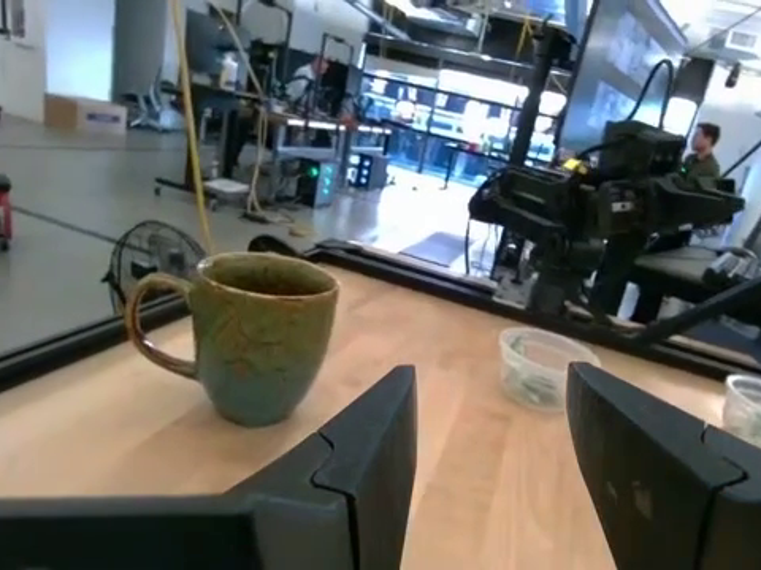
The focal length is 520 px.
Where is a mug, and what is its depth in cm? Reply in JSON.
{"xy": [287, 311], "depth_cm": 35.4}
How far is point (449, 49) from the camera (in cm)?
526.3
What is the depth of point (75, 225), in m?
3.362
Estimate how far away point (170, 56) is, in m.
6.080
